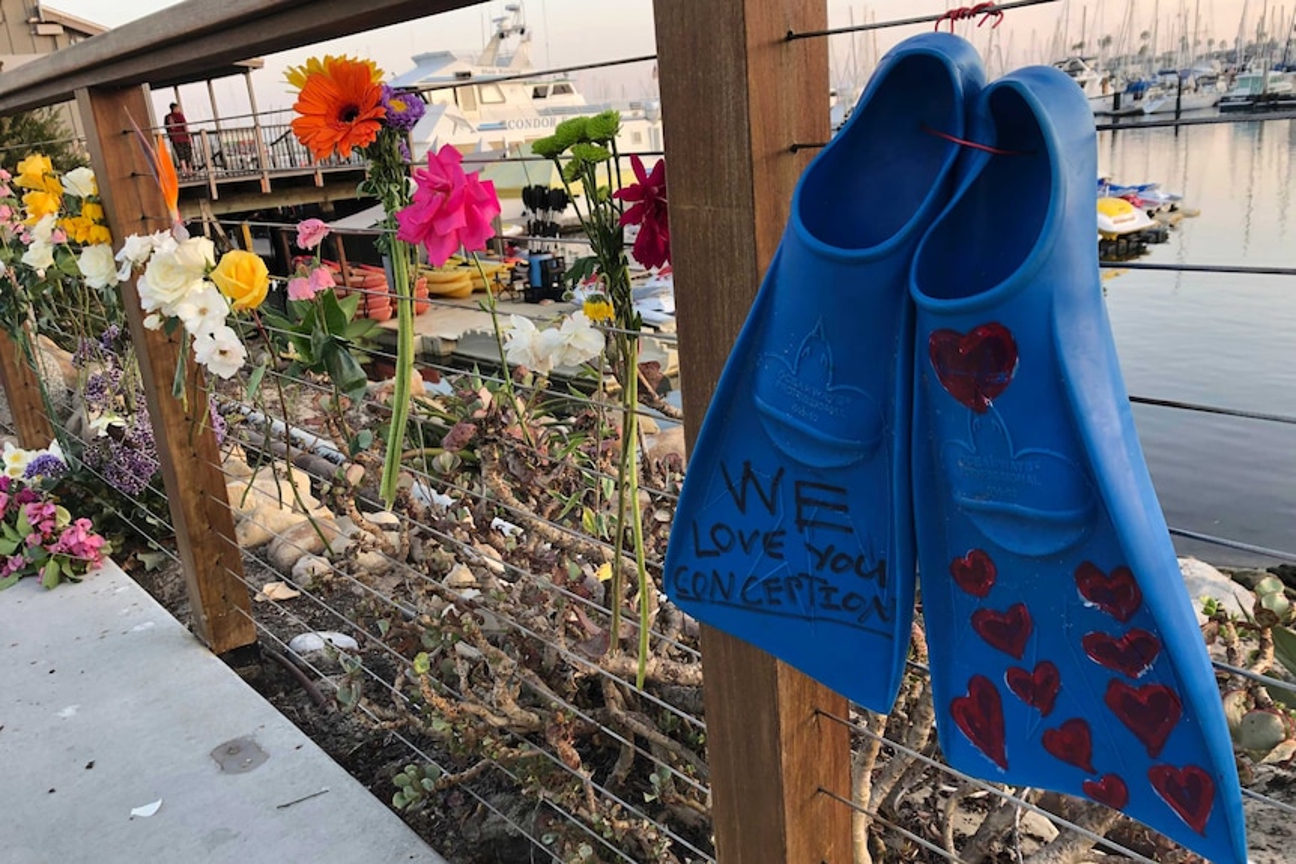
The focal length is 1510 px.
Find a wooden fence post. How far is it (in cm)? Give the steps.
Location: (158, 371)
Edge pixels: (104, 92), (226, 651)
Size in pixels = sqrt((226 - 104)^2 + (651 - 92)^2) = 572 px
Real size ≈ 100.3 cm
Depth = focal length * real size / size in pixels = 1510 * 100.3 / 572 = 264.8 cm
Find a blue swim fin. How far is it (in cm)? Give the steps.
Location: (829, 400)
Edge pixels: (775, 652), (907, 39)
Size in pixels = sqrt((907 - 775)^2 + (652 - 39)^2) = 627 px
Real size ≈ 52.9 cm
Depth = focal length * real size / size in pixels = 1510 * 52.9 / 627 = 127.4 cm
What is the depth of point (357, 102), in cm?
167.7
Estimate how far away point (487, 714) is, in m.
2.03
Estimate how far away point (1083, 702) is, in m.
1.19
